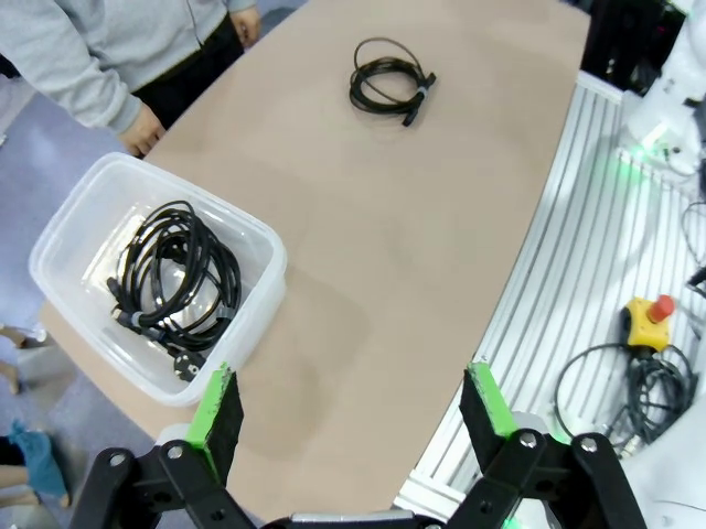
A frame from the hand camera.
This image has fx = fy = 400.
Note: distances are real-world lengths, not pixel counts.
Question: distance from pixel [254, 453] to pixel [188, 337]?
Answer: 6.1 in.

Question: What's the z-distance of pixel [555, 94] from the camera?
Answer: 23.7 in.

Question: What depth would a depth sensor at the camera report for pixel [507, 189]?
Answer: 20.9 in.

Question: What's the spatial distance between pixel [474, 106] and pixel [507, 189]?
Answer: 6.6 in.

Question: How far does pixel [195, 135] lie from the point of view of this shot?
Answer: 24.1 in.

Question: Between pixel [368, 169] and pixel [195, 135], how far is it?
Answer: 11.9 in.

